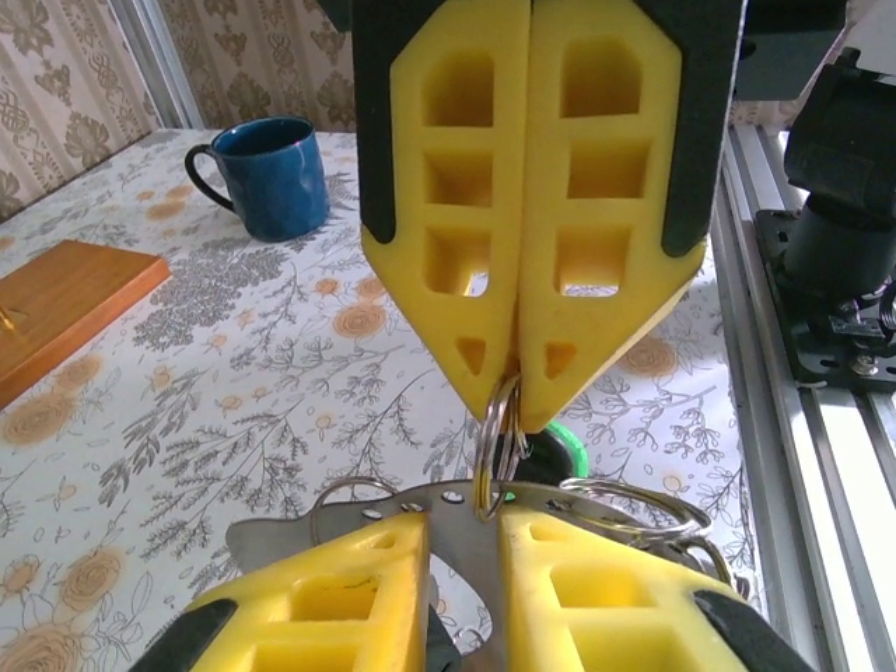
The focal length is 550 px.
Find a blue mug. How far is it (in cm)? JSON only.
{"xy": [269, 161], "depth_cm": 44.2}
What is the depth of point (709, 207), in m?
0.07
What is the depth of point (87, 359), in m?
0.40
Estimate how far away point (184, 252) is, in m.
0.50
